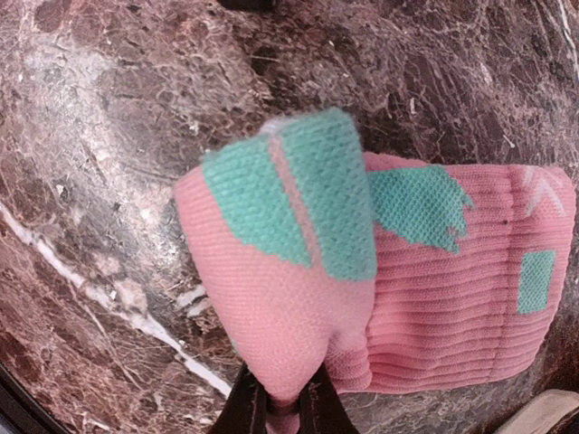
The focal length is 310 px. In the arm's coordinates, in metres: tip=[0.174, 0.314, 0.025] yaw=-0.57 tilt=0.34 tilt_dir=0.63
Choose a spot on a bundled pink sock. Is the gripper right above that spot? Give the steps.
Bundled pink sock: pixel (409, 275)
Going straight down, the gripper lands at: (277, 350)
Gap right in the image: about 0.036 m
Gap up in the image: about 0.036 m
Image right, in the arm's axes = (cos(yaw), sin(yaw)) = (cos(-0.57), sin(-0.57)) = (0.842, -0.540)
Image up, in the arm's axes = (-sin(yaw), cos(yaw)) = (0.540, 0.842)
Move = gap right * image right + gap up * image up = 0.036 * (0.842, -0.540) + 0.036 * (0.540, 0.842) = (0.050, 0.011) m
Goal = tip + move = (0.174, 0.314) + (0.050, 0.011) = (0.224, 0.325) m
Length of the move = sqrt(0.050^2 + 0.011^2) = 0.051 m
Lined up (within 0.02 m)? 0.051 >= 0.02, so no
